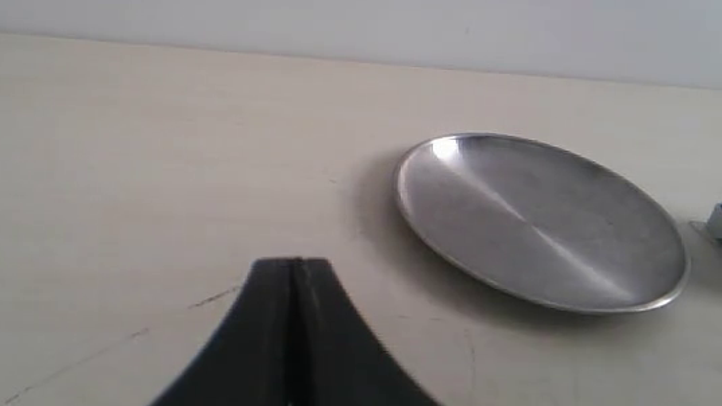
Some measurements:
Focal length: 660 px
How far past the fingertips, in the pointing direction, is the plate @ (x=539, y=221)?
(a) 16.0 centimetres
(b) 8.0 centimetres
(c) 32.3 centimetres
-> c
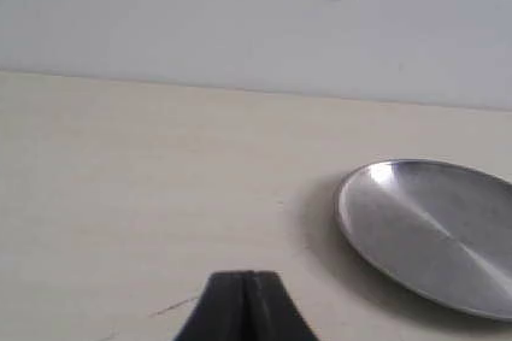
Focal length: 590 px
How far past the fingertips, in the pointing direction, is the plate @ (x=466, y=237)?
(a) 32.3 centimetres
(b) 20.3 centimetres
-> a
